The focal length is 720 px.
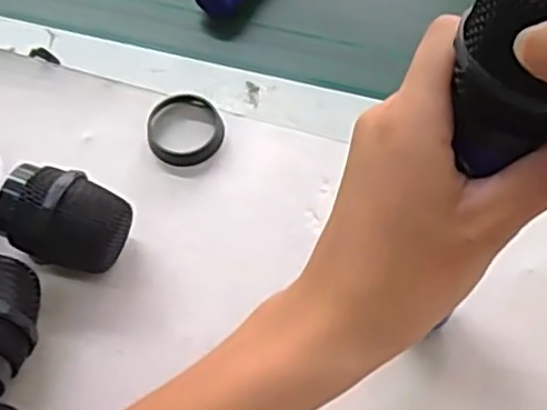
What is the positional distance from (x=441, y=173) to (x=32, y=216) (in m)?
0.205

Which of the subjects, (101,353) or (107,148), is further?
(107,148)

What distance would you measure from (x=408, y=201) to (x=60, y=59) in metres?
0.292

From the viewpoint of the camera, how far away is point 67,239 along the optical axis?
35.4 centimetres

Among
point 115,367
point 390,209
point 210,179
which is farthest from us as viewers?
point 210,179

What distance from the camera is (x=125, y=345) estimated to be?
14.40 inches

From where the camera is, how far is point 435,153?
0.776ft

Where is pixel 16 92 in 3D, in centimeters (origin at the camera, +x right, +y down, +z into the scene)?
(-15.3, -6.7, 44.1)

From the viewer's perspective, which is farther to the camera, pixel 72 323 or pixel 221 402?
pixel 72 323

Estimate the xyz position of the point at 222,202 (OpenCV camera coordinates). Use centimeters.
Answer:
(-2.8, -0.1, 40.4)

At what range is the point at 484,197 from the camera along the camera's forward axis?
23.8 centimetres

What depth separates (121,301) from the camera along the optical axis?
0.376 meters

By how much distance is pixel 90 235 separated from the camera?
0.361 metres

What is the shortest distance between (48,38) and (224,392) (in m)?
0.306

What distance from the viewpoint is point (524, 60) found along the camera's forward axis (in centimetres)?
19.7

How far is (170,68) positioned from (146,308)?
15.7cm

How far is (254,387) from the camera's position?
242 millimetres

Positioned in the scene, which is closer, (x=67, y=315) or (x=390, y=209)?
(x=390, y=209)

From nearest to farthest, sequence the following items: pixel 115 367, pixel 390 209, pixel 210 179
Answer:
pixel 390 209 < pixel 115 367 < pixel 210 179

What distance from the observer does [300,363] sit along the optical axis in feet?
0.797

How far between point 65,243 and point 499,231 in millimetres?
210

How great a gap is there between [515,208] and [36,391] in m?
0.238

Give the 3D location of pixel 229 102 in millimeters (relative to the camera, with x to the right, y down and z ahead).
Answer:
(-26, -62, 435)
